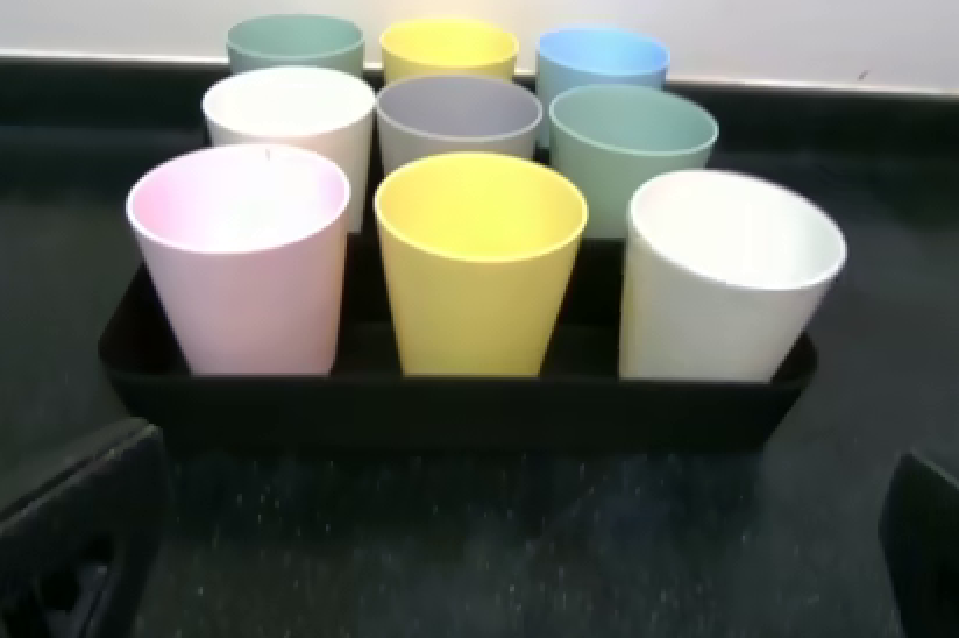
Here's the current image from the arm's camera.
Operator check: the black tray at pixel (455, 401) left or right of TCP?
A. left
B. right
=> A. left
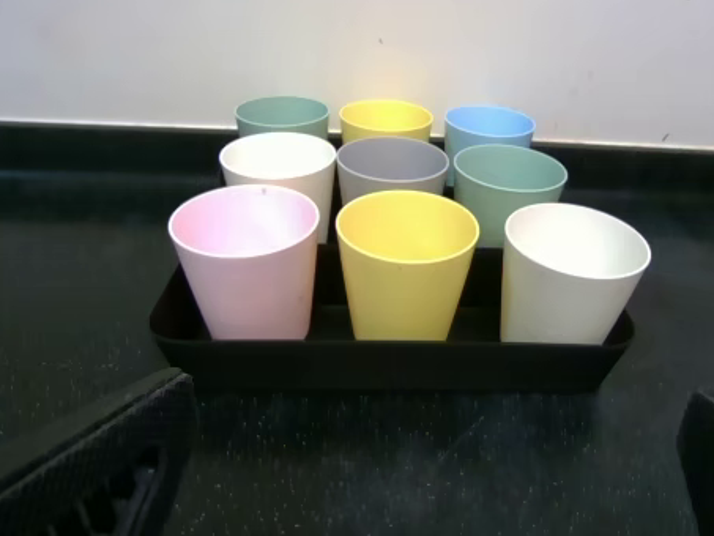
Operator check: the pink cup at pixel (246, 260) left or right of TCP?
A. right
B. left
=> B. left
